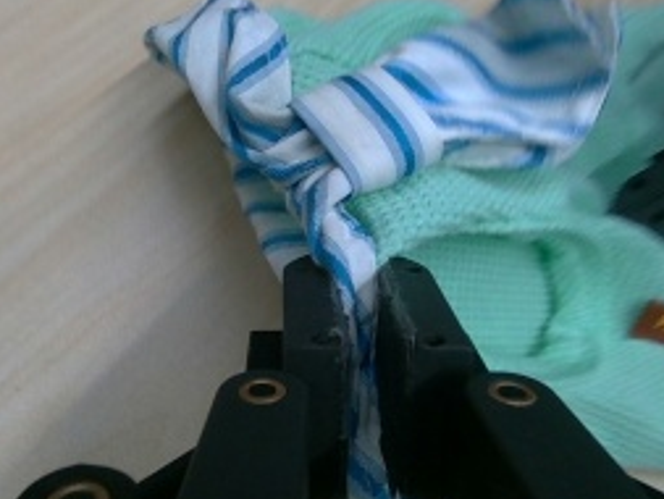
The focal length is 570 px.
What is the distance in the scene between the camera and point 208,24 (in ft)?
0.416

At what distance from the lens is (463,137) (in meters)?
0.126

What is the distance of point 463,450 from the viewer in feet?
0.238

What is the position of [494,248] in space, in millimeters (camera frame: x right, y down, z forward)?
(42, 0, 152)

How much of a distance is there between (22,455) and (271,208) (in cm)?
8.1

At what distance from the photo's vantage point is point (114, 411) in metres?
0.133

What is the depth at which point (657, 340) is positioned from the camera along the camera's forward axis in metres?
0.158

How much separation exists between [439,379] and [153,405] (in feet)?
0.278

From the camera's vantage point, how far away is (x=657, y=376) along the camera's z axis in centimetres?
14.9

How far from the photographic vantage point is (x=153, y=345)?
0.142 metres

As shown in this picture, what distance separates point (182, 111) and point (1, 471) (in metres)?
0.108

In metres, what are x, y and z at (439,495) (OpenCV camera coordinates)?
(0.015, 0.034, 0.079)

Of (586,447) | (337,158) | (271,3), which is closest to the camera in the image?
(586,447)

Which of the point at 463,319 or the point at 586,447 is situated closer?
the point at 586,447

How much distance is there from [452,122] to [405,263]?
1.46 inches

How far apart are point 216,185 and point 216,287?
0.104 ft

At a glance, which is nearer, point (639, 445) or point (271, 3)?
point (639, 445)

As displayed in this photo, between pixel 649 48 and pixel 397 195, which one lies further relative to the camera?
pixel 649 48

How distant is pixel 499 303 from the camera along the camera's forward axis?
0.492 ft

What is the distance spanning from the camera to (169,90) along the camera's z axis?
174 millimetres

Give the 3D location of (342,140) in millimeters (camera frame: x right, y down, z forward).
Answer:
(2, -21, 111)

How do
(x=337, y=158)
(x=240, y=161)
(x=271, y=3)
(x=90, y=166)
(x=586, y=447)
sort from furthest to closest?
(x=271, y=3), (x=90, y=166), (x=240, y=161), (x=337, y=158), (x=586, y=447)
